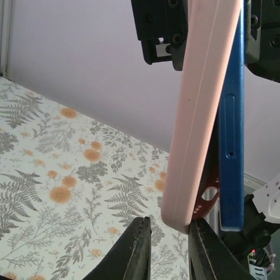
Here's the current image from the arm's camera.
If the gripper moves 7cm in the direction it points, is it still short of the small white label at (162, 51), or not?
Yes

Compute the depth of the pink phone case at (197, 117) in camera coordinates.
7.3cm

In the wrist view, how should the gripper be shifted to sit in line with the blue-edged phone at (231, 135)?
1.9cm to the right / 4.0cm up

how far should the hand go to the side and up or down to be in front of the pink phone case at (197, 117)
0.8cm to the right / 4.7cm up

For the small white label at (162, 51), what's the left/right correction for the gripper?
0.5cm to the left

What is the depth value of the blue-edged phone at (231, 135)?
7.8cm

